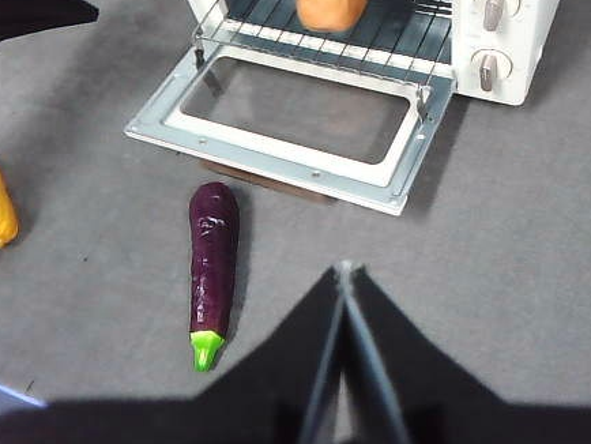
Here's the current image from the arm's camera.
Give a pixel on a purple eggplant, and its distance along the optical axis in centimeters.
(213, 247), 53.8 centimeters

